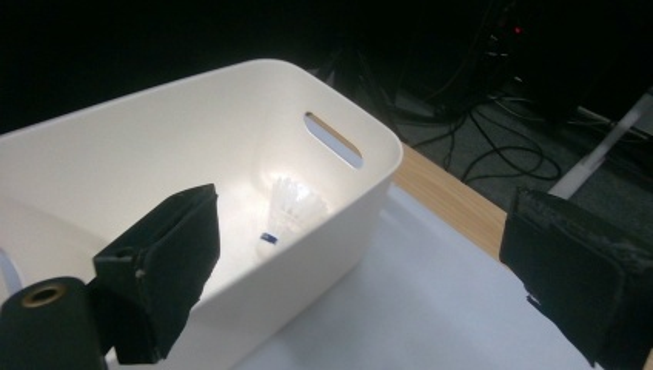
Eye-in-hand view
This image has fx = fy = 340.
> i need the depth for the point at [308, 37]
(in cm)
Roughly 140.8 centimeters.
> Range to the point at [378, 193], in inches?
Roughly 9.3 inches.
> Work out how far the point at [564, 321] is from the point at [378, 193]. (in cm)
Roughly 16.9 centimeters.
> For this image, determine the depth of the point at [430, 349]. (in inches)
Roughly 11.6 inches.
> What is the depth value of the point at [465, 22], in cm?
Roughly 118.2 centimeters.
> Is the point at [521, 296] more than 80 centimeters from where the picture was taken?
Nope.
